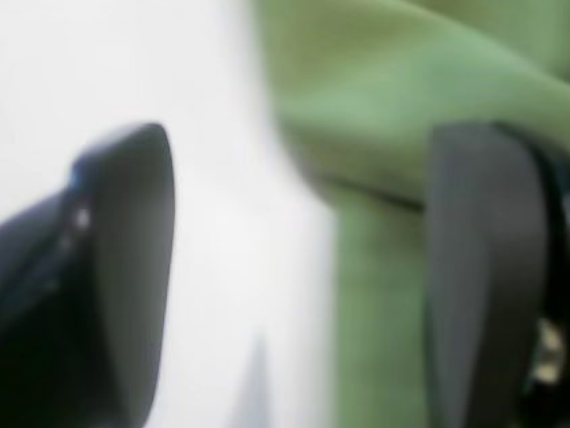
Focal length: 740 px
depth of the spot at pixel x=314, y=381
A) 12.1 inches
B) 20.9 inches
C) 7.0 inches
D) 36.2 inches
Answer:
C
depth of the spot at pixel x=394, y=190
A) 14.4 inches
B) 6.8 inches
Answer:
B
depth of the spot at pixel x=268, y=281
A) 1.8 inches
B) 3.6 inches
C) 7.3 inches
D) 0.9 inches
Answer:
C
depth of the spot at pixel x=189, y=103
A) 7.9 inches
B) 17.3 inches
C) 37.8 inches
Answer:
A
